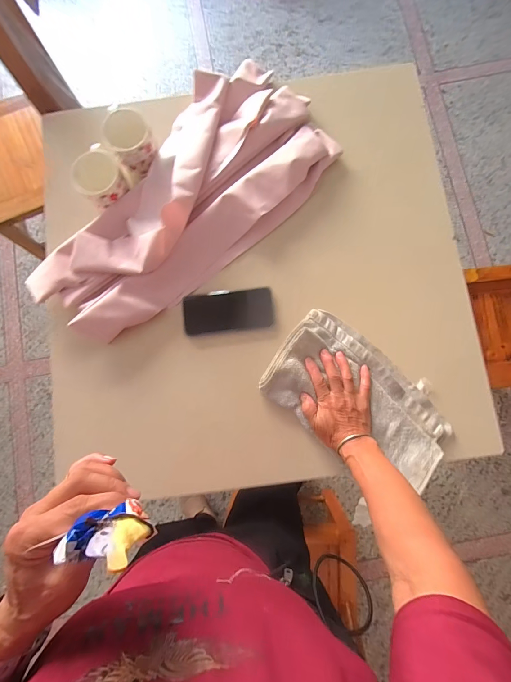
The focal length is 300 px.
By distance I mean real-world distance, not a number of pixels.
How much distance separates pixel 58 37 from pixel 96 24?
7.09 inches

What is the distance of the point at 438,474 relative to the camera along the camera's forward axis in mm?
1145

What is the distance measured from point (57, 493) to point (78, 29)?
6.226 feet

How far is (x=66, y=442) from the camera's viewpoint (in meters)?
0.550

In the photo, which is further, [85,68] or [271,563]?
[85,68]

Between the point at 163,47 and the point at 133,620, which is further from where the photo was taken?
the point at 163,47

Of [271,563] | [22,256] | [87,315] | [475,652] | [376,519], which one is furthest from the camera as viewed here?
[22,256]

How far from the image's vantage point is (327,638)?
0.831 ft

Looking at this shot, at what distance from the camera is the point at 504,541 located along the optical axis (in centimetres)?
110.8

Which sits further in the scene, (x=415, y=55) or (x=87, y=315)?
(x=415, y=55)

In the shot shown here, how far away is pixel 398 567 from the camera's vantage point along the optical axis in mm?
315

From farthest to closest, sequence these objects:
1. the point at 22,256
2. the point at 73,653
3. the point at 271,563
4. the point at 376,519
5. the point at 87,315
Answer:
the point at 22,256 → the point at 87,315 → the point at 271,563 → the point at 376,519 → the point at 73,653

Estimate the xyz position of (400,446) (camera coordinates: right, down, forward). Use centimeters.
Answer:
(25.1, 18.2, 52.4)

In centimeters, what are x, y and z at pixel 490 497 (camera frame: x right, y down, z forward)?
(87.7, 58.6, 113.3)

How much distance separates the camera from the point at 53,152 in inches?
24.79

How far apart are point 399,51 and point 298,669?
1941mm

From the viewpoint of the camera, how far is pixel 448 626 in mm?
234

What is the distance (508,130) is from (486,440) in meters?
1.463

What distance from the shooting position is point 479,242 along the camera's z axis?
124.6 centimetres

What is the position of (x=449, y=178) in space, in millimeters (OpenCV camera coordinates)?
(822, -689, 1286)

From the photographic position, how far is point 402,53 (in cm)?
130.3

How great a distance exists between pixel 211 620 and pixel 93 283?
52.3 cm

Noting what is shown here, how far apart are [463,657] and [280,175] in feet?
2.099
